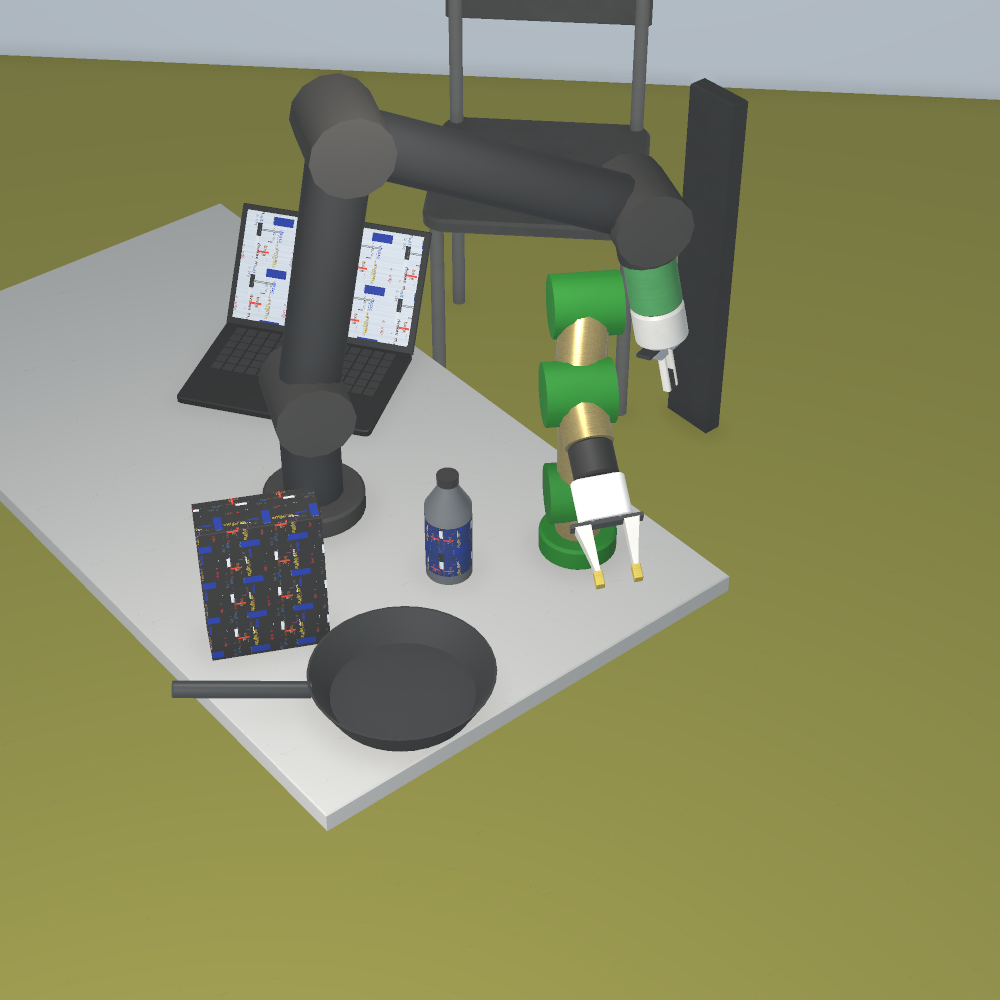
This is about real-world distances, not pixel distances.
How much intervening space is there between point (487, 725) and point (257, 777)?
99.3 centimetres

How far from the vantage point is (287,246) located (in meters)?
3.125

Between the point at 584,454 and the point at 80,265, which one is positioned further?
the point at 80,265

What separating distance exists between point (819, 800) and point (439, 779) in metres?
0.644

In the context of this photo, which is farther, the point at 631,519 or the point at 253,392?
the point at 253,392

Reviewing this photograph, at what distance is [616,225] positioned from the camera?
264.9cm

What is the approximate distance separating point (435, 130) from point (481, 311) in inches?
78.17

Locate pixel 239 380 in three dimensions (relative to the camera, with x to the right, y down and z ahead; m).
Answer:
(-0.396, -0.182, 3.039)

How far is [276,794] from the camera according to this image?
11.080ft

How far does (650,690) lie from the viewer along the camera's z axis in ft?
11.709

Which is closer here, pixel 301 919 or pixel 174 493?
pixel 174 493

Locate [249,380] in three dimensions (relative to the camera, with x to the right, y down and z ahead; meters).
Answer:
(-0.381, -0.182, 3.039)

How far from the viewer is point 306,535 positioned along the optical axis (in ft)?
8.174

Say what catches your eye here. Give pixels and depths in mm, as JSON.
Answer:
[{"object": "pan", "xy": [385, 678], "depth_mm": 2560}]

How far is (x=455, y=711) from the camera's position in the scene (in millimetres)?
2515

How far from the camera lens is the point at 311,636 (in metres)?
2.601

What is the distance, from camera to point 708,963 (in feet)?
10.207

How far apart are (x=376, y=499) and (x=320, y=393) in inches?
10.27
